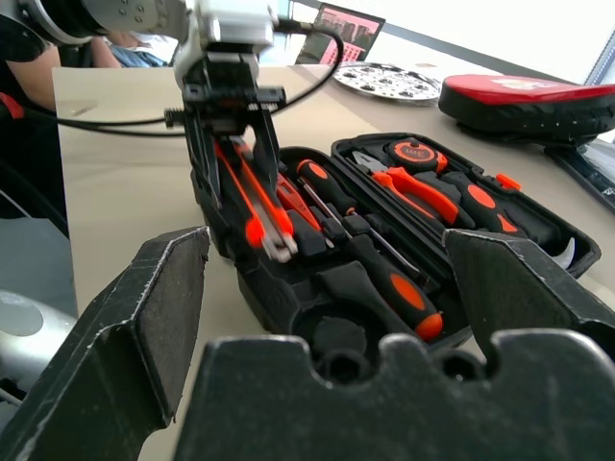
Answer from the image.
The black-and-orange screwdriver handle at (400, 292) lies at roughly 0.246 m from the camera.
